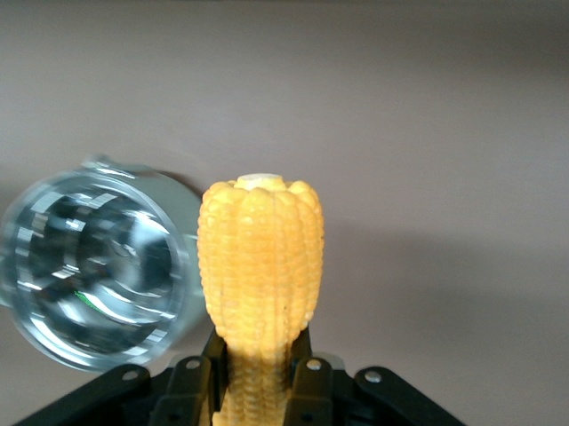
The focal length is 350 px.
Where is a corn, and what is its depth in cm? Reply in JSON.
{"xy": [261, 222], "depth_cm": 11.4}
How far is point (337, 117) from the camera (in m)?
0.469
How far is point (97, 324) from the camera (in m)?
0.443
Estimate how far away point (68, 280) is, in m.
0.449
